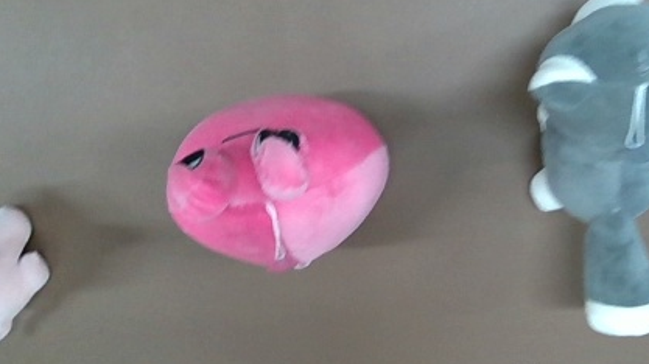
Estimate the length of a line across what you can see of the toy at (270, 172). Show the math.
Real span ≈ 15.7 cm
Edge pixels: (190, 132), (362, 219)
Span in pixels = √((362 − 190)² + (219 − 132)²) = 193 px
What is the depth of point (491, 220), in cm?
58.0
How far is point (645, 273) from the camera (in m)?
0.471
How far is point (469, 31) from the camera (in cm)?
55.1
